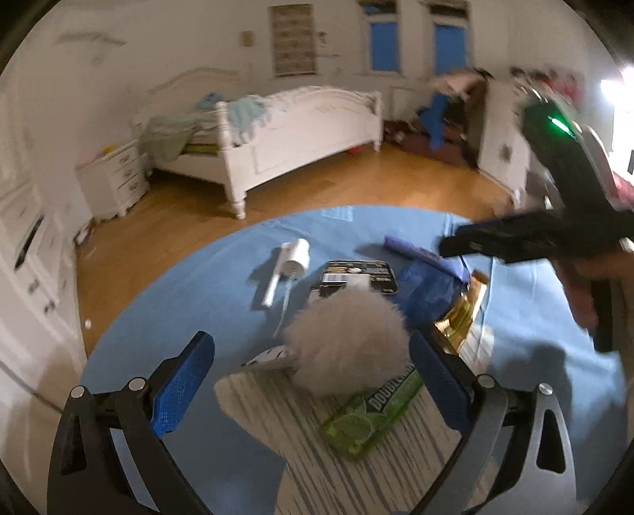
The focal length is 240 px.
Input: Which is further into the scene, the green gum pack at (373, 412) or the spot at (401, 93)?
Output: The spot at (401, 93)
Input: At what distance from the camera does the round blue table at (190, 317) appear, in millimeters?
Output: Approximately 184 mm
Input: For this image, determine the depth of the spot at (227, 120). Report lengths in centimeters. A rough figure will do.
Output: Approximately 105 cm
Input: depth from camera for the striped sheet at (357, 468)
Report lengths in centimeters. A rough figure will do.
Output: Approximately 10 cm
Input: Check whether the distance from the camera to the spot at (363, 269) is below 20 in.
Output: Yes
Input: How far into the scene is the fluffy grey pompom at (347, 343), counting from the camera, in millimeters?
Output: Approximately 109 mm
